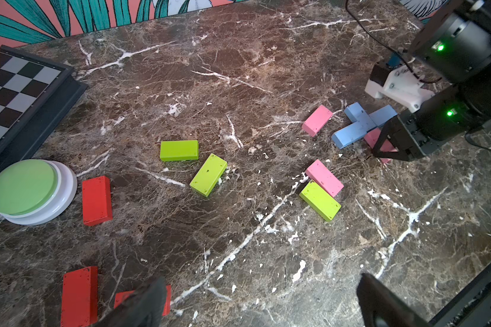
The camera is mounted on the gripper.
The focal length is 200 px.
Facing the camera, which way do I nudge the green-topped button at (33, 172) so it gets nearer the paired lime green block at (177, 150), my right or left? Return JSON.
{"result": "left"}

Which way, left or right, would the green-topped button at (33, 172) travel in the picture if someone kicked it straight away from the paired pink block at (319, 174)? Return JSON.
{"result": "left"}

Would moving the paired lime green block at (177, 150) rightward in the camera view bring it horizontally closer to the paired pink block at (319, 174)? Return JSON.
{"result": "yes"}

